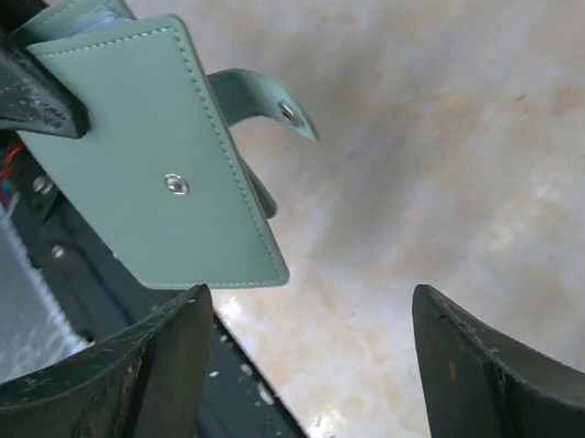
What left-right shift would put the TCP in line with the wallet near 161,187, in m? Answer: 0.052 m left
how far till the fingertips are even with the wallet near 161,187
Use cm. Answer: approx. 3.6 cm
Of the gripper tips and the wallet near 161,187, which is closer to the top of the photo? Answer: the wallet near 161,187
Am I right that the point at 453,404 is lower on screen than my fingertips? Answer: yes
